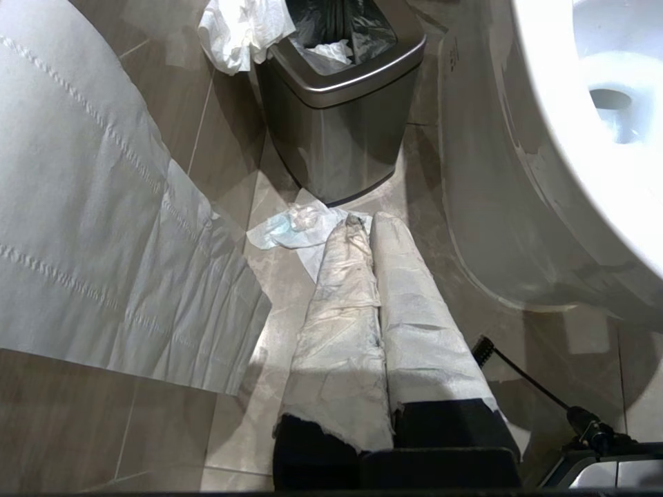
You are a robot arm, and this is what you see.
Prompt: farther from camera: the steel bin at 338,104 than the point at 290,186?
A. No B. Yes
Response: A

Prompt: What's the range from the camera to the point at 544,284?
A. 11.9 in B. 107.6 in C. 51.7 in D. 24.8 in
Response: D

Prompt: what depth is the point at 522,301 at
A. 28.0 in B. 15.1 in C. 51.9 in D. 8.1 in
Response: A

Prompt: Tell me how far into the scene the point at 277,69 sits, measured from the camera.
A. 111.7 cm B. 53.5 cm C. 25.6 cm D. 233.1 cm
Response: B

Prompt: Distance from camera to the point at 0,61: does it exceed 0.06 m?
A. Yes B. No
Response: A

